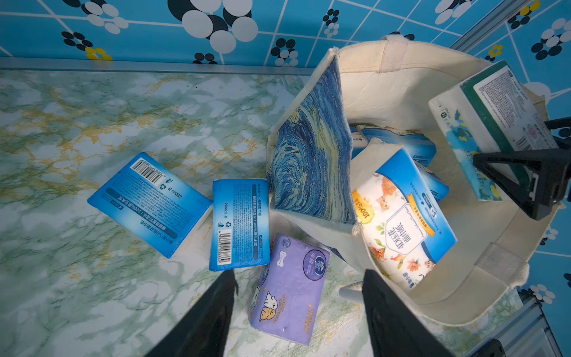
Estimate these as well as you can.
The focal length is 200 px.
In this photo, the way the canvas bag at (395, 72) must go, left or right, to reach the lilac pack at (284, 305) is left.
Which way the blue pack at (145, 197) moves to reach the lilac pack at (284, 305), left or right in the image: right.
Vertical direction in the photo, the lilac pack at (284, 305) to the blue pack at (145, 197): up.
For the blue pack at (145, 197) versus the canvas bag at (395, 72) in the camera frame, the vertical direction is down.
